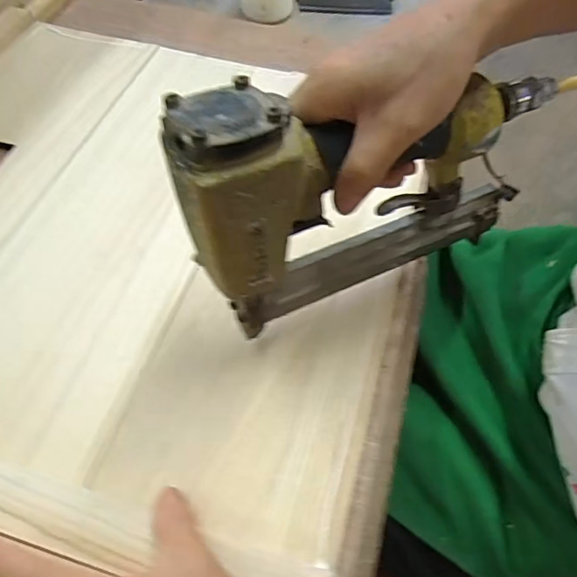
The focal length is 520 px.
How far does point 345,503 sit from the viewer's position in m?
0.312

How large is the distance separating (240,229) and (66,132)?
337 millimetres

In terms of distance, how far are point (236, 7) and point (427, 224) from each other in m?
0.443

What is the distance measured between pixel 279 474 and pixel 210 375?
0.258 ft

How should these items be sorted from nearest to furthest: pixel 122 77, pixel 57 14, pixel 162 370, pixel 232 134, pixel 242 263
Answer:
1. pixel 232 134
2. pixel 242 263
3. pixel 162 370
4. pixel 122 77
5. pixel 57 14

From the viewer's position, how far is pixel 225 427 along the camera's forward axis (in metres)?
0.328

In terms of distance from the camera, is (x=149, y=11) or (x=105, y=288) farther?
(x=149, y=11)

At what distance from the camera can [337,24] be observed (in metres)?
0.633

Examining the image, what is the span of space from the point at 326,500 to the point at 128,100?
41.5 cm

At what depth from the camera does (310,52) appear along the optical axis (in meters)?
0.569

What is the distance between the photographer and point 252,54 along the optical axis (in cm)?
57.1

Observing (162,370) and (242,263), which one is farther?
(162,370)

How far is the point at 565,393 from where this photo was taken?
0.958 ft

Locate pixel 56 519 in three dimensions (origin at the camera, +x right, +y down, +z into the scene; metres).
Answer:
(-0.131, 0.131, 0.293)

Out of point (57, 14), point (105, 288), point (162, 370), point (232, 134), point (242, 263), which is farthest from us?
point (57, 14)

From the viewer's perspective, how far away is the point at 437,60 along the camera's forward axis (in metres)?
0.248

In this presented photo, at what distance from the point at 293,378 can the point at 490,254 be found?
216 mm

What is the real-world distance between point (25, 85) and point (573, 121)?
1.418 m

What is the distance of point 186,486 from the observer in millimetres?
306

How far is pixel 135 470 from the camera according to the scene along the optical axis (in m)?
0.312

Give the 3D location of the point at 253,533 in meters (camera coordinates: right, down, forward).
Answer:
(-0.019, 0.138, 0.292)

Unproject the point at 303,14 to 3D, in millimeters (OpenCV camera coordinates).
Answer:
(19, -338, 640)

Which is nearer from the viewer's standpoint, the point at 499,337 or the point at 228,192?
the point at 228,192
